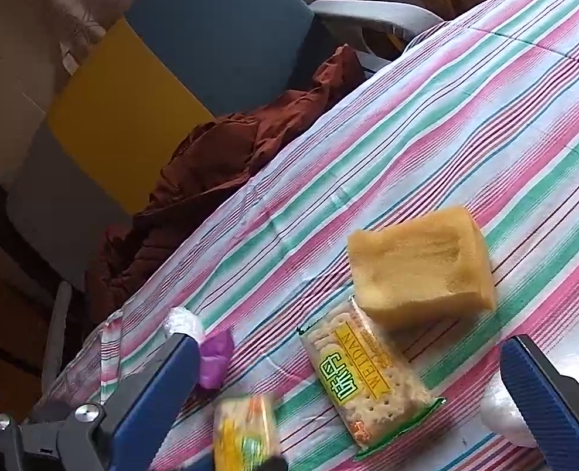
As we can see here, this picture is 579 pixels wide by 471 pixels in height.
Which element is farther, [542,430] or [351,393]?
[351,393]

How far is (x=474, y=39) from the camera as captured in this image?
0.330 m

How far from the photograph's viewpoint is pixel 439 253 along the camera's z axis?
0.599 feet

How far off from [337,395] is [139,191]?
0.924 m

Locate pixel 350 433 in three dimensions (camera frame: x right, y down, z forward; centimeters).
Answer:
(3.4, 12.5, 20.1)

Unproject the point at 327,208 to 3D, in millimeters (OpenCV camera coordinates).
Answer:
(35, -25, 332)

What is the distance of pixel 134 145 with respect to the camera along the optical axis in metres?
0.912

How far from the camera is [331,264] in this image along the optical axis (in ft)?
0.953

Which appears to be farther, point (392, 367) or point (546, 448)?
point (392, 367)

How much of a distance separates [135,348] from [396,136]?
0.405 metres

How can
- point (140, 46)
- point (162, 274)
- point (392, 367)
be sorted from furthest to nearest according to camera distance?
point (140, 46) → point (162, 274) → point (392, 367)

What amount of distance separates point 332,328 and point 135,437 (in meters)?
0.176

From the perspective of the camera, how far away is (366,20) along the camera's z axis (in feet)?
1.945

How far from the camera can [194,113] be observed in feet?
2.933

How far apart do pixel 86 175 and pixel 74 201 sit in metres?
0.096

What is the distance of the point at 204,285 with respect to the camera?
397mm

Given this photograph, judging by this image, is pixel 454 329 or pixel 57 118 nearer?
pixel 454 329

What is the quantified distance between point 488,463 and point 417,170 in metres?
0.228

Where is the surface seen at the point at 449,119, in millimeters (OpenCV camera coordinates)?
(142, -106, 291)

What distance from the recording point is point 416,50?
392 mm

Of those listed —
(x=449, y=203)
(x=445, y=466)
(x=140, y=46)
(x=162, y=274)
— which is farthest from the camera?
(x=140, y=46)

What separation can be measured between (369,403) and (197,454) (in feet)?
0.601

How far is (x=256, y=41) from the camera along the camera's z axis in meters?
0.832
